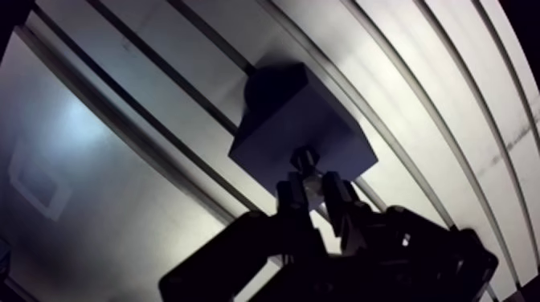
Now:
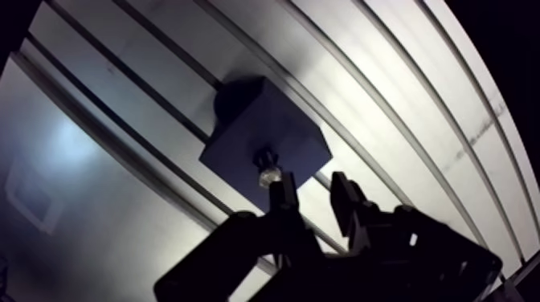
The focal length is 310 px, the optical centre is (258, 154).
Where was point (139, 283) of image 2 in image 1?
[148, 276]
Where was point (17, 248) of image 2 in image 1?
[21, 233]
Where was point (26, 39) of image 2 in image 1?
[32, 12]
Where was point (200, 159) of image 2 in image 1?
[229, 155]
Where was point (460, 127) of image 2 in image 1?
[498, 130]
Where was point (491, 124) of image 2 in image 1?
[529, 130]
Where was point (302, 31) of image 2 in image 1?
[346, 15]
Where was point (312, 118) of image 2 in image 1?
[351, 112]
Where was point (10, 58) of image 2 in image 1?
[15, 32]
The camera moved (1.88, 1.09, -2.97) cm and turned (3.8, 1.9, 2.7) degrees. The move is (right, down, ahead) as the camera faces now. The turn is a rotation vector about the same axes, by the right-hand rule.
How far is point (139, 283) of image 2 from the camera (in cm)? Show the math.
In image 1: (148, 276)
Lens distortion: too large to triangulate
Estimated depth: about 38.8 cm
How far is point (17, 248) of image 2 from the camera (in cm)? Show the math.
In image 1: (21, 233)
Lens distortion: too large to triangulate
Estimated depth: about 38.2 cm
